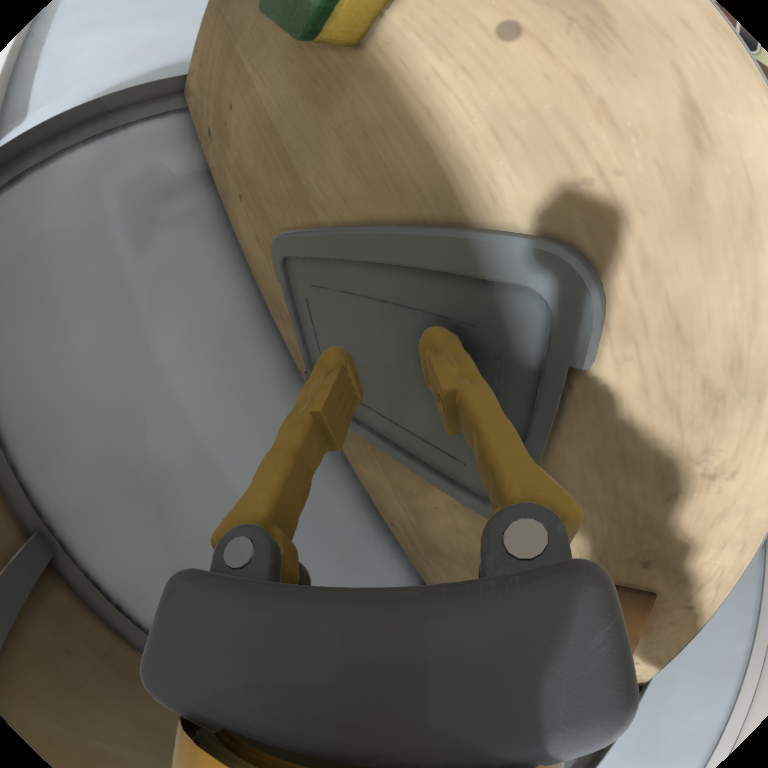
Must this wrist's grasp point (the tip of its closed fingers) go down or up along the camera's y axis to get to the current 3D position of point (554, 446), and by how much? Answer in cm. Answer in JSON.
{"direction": "down", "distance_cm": 3.8}

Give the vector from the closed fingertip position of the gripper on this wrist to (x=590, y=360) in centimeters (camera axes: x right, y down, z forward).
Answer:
(7.1, 0.0, -4.4)

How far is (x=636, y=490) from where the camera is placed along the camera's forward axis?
0.102m

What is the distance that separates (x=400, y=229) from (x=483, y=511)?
0.177 m

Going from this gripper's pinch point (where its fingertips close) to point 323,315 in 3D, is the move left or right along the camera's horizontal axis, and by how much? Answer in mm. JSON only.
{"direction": "left", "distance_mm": 47}

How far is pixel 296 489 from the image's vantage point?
0.089 metres

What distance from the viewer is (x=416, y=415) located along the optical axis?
19.5 cm

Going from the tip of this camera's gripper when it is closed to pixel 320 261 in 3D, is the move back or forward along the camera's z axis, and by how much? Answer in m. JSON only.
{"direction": "forward", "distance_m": 0.050}

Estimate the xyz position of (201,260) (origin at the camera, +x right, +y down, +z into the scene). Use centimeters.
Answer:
(-19.9, -13.5, 27.4)

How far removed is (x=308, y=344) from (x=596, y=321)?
8.95 inches

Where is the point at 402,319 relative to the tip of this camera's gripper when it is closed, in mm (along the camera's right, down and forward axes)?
(7, -26, 23)

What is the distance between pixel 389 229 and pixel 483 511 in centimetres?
17.9

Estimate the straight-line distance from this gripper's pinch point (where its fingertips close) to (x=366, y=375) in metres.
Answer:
0.082

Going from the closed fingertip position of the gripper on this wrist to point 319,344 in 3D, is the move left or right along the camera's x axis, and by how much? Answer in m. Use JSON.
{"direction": "left", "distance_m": 0.056}

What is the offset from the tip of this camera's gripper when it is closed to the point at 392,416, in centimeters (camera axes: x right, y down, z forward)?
(0.3, 3.1, 8.3)

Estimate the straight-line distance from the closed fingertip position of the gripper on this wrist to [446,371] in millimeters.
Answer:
38

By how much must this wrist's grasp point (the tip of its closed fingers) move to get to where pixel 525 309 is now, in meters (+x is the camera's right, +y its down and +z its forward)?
(0.051, -0.020, -0.031)

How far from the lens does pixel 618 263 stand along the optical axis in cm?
7.4

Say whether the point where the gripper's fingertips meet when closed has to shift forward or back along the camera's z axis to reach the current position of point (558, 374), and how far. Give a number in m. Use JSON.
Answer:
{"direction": "back", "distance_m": 0.033}

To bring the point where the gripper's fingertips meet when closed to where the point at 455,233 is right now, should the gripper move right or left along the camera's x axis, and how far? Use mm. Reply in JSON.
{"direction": "right", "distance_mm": 25}
